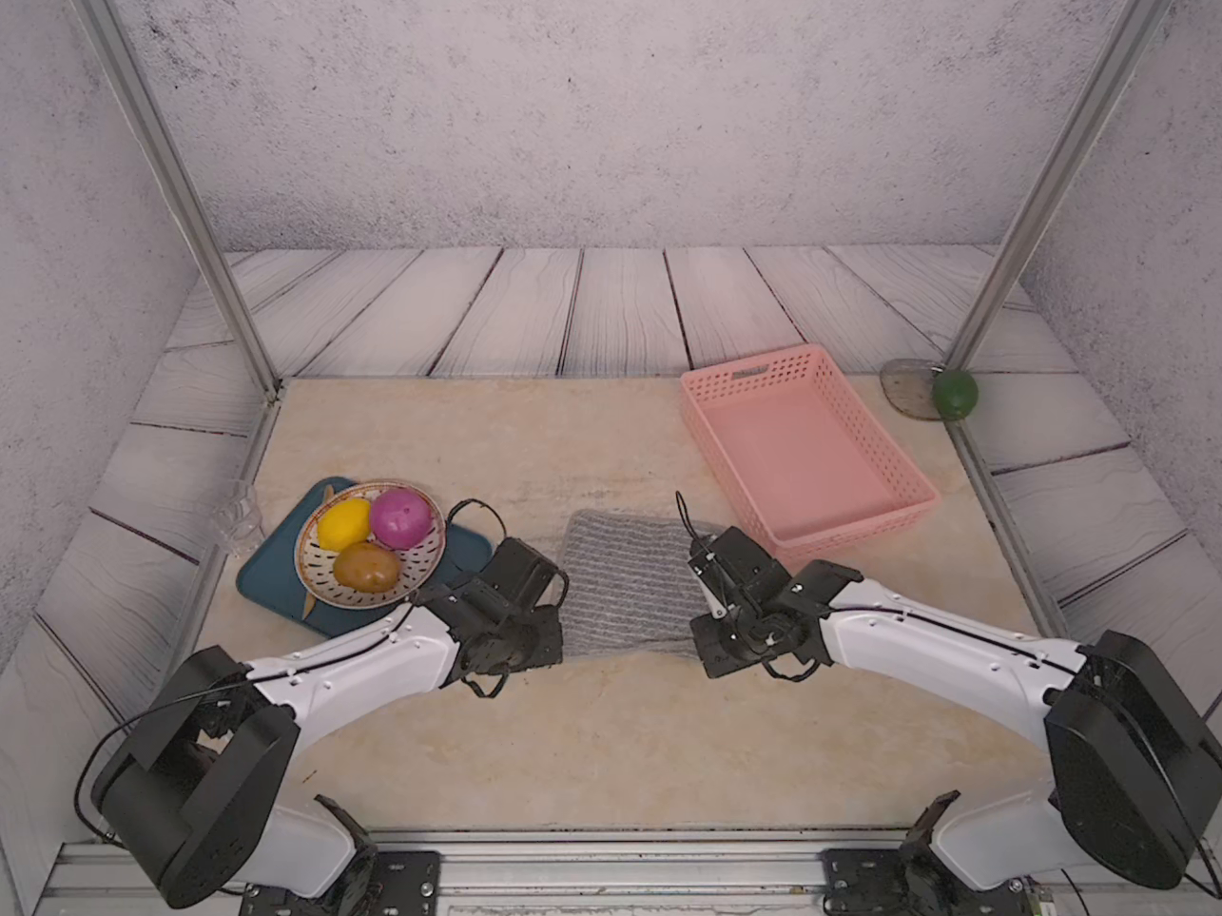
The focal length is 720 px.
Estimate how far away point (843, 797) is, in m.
0.811
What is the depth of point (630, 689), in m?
0.895
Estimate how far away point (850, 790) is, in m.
0.817
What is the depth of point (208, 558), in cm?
106.8
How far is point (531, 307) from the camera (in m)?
1.158
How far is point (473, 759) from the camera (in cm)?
83.9
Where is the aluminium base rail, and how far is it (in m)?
(495, 890), 0.759 m
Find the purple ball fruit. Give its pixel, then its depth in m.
(400, 516), 0.975 m
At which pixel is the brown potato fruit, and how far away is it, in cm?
(369, 567), 94.0 cm
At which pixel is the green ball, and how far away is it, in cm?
(956, 394), 116.4 cm
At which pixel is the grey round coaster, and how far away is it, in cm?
(911, 385), 122.9 cm
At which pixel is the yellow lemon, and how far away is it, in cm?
(345, 522), 99.7 cm
